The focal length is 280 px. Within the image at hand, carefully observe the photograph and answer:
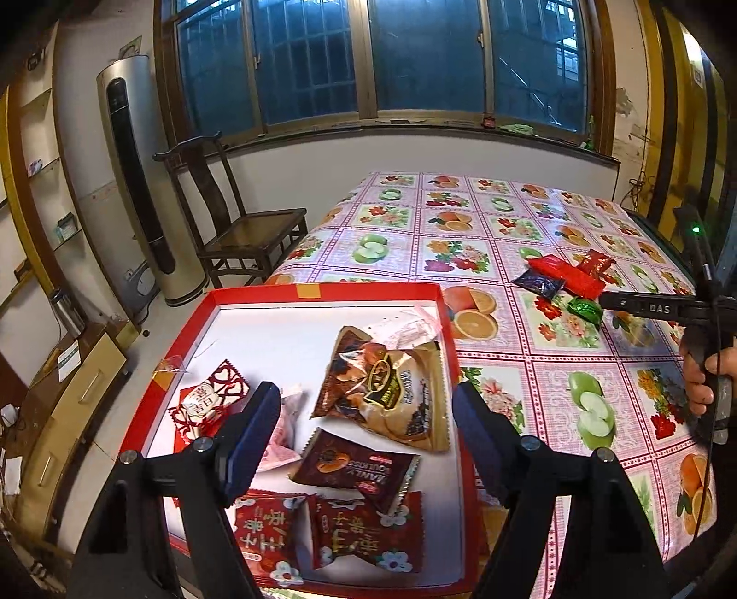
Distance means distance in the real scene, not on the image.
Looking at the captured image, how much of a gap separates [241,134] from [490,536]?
1964 mm

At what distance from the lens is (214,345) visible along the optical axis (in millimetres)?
271

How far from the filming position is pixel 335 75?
1.185 meters

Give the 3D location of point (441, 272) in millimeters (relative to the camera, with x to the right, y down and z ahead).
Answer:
(97, -49, 361)

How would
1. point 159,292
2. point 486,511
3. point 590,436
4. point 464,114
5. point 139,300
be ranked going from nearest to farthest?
1. point 486,511
2. point 590,436
3. point 464,114
4. point 139,300
5. point 159,292

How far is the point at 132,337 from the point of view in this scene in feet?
4.679

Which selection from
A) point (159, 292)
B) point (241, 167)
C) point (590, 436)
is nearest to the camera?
point (590, 436)

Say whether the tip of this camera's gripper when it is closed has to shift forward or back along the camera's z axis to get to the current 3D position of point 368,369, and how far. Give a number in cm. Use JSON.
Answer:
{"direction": "forward", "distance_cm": 6.2}

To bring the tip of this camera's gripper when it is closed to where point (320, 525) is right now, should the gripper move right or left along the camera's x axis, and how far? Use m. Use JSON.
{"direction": "left", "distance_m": 0.026}

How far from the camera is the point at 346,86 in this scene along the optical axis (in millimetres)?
1217

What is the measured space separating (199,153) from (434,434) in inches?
57.84

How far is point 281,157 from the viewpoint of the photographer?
1.380 meters

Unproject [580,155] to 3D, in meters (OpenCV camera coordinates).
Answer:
(1.115, -0.802, 0.999)

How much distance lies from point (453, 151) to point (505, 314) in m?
1.229

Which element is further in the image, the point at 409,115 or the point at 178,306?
the point at 178,306

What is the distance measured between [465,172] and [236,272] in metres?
1.210

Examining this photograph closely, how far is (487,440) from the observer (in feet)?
0.250

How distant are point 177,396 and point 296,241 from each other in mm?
1230

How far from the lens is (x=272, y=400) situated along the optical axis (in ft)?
0.333

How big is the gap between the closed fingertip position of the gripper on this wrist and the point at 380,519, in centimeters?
8.9

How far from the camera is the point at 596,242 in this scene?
0.415 metres

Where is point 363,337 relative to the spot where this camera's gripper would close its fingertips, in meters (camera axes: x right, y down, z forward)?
(-0.002, -0.012, 0.096)

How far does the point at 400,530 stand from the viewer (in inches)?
5.02

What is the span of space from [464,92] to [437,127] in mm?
278

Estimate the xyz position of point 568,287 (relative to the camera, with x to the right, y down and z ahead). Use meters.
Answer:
(0.262, -0.029, 0.299)

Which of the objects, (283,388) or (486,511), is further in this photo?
(283,388)

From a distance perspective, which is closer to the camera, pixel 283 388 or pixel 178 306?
pixel 283 388
